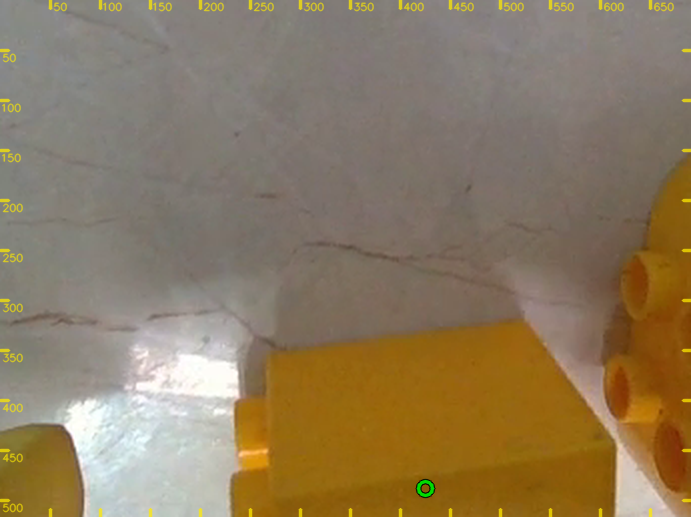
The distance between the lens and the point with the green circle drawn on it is 8.3 cm.
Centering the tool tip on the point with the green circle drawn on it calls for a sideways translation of 0.4 cm to the right.
